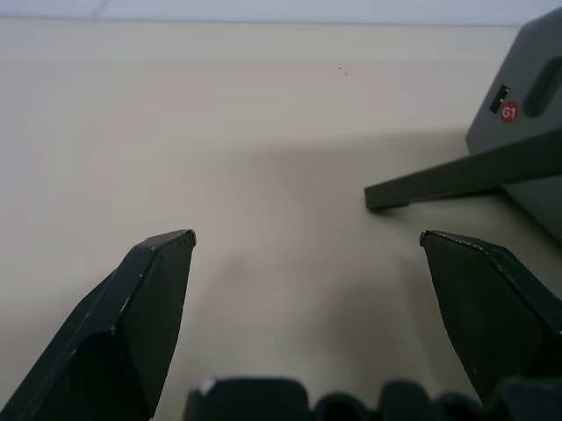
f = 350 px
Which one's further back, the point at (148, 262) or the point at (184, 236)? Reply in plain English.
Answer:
Looking at the point at (148, 262) and the point at (184, 236), the one further back is the point at (184, 236).
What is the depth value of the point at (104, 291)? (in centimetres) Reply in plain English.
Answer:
In this image, the depth of the point at (104, 291) is roughly 6.4 cm.
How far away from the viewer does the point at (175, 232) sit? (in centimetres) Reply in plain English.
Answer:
The point at (175, 232) lies at roughly 9.7 cm from the camera.
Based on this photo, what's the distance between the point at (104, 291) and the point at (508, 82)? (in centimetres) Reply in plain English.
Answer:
A string stretched from the point at (104, 291) to the point at (508, 82) would measure 16.6 cm.
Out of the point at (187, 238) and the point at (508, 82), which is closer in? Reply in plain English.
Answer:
For the point at (187, 238) versus the point at (508, 82), closer to the camera is the point at (187, 238).
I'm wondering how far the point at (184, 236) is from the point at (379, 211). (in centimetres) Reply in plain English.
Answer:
Going straight from the point at (379, 211) to the point at (184, 236) covers 8.3 cm.
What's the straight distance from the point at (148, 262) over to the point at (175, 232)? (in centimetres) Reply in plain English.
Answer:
The distance separating the point at (148, 262) and the point at (175, 232) is roughly 2.7 cm.
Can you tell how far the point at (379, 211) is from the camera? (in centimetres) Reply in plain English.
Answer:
Looking through the camera, the point at (379, 211) is about 14.2 cm away.
